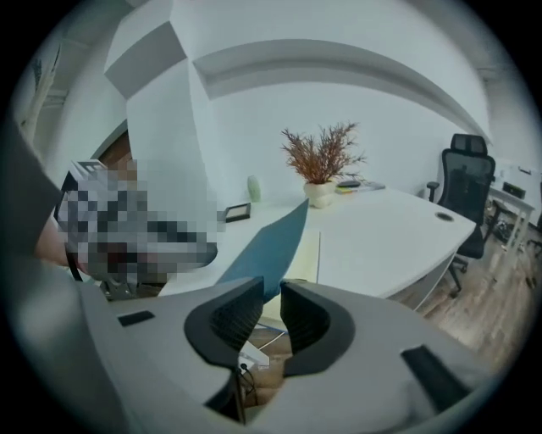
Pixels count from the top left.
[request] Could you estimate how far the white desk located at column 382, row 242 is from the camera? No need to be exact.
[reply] 20 cm
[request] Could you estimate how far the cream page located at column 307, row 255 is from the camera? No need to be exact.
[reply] 22 cm
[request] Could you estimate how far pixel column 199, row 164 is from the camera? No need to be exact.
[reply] 43 cm
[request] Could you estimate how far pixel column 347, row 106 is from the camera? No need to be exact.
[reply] 48 cm
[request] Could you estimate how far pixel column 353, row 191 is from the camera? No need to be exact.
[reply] 49 cm
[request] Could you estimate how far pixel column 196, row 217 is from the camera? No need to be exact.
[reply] 51 cm
